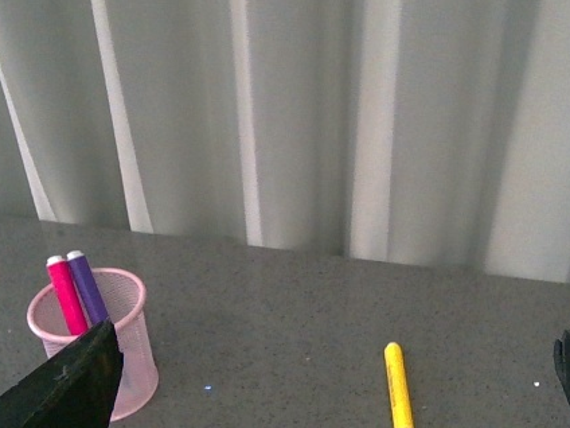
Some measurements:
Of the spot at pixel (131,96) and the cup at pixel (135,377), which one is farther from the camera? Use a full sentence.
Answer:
Out of the cup at pixel (135,377) and the spot at pixel (131,96), the one further from the camera is the spot at pixel (131,96).
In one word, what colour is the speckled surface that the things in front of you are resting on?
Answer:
Grey
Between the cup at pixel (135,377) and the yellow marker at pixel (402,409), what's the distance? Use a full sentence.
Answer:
Taking depth into account, the cup at pixel (135,377) and the yellow marker at pixel (402,409) are 218 mm apart.
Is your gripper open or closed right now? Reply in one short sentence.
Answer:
My gripper is open.
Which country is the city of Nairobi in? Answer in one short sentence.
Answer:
Nairobi is in Kenya.
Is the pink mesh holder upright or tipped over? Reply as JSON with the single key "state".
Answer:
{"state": "upright"}
